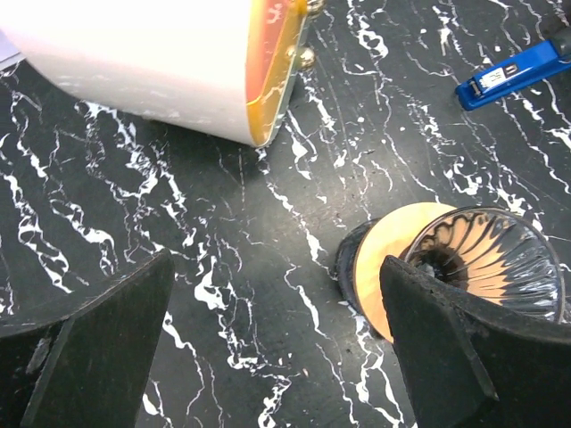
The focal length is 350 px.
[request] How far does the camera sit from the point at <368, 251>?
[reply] 27.9 cm
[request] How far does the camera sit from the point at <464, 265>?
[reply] 27.2 cm
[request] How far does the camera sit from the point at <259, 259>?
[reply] 38.3 cm
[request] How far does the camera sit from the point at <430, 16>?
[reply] 41.7 cm
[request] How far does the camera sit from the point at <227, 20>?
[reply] 17.8 cm
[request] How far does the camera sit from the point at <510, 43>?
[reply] 41.3 cm
